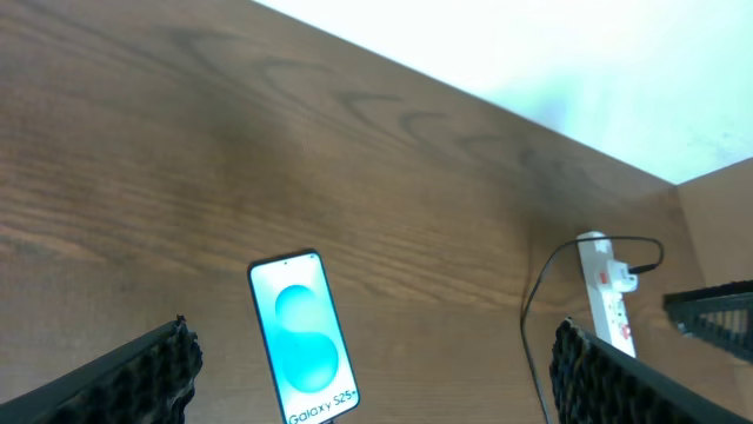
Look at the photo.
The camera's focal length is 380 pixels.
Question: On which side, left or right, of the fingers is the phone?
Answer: left

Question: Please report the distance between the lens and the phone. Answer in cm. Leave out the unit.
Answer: 36.8

